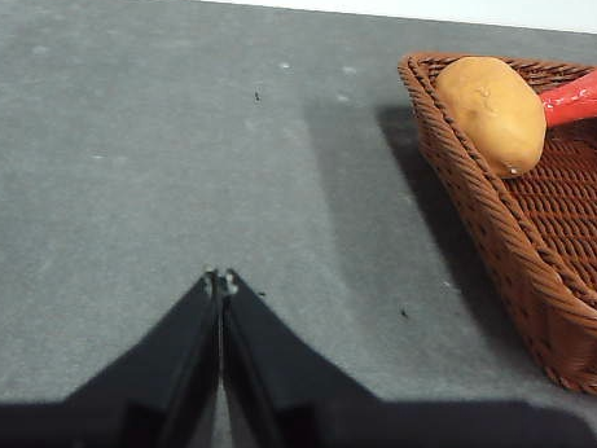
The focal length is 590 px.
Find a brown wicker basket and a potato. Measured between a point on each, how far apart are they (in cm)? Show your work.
Brown wicker basket: at (545, 260), depth ≈ 24.6 cm
Potato: at (491, 104), depth ≈ 37.0 cm
Offset in the image plane ≈ 8.6 cm
Depth offset = 37.0 - 24.6 = 12.4 cm
Total distance = sqrt(offset in the image plane^2 + depth offset^2) = sqrt(8.6^2 + 12.4^2) = 15.1 cm
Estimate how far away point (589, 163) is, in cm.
42.3
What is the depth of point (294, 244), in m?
0.343
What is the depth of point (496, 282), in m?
0.311
